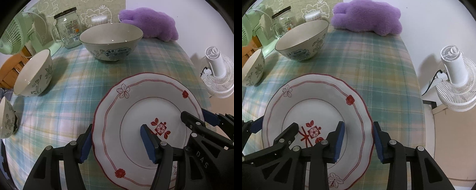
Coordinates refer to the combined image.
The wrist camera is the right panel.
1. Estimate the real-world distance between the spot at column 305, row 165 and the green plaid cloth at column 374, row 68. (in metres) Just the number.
0.188
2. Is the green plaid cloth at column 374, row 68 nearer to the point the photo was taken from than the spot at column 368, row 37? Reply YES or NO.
YES
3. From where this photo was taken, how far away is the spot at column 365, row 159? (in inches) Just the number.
3.5
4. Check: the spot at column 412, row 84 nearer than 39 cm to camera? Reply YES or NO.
YES
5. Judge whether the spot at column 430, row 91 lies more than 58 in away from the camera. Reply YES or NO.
NO
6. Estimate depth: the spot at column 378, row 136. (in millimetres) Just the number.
86
